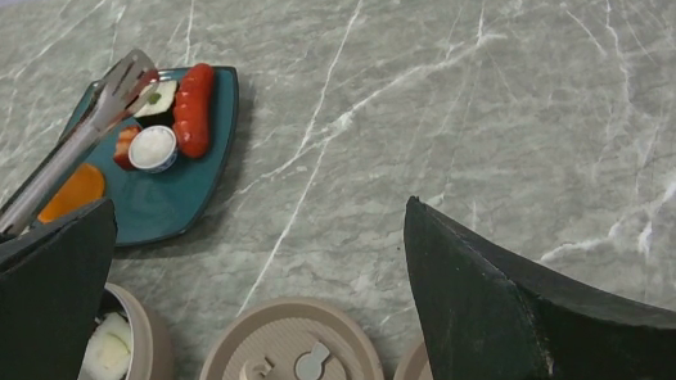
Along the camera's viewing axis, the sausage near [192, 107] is 43 cm out.
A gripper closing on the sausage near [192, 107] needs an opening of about 3 cm.
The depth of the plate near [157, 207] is 41 cm.
